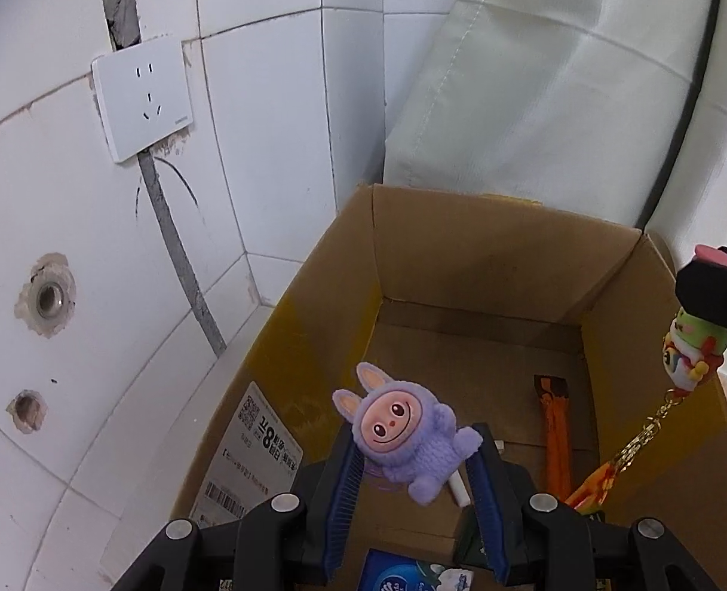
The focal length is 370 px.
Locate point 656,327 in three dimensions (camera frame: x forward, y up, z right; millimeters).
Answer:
(200, -18, 207)

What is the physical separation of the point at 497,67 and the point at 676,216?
21.3 centimetres

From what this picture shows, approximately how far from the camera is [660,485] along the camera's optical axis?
0.473 feet

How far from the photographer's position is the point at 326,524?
70 millimetres

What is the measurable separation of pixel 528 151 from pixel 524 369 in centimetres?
20.8

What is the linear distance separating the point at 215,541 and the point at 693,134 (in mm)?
381

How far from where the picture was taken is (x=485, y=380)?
329mm

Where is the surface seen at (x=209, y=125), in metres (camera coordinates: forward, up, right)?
(0.310, 0.166, -0.153)

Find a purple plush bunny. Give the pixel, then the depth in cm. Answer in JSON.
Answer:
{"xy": [402, 439], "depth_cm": 9.5}

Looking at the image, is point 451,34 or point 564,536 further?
point 451,34

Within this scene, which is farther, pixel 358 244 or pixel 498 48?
pixel 358 244

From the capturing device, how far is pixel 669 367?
0.318 ft

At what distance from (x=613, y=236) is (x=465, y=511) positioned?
0.26m

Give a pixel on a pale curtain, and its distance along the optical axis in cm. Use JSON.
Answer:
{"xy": [587, 67], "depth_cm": 17.5}

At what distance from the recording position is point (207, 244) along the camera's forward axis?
0.35 metres

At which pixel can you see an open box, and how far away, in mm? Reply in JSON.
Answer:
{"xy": [485, 276], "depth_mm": 320}

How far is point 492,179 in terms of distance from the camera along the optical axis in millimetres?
269

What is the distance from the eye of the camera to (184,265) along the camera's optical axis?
0.33 m

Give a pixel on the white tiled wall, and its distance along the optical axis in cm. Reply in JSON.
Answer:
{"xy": [264, 97], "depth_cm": 27.7}

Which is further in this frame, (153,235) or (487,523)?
(153,235)

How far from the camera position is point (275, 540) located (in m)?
0.06
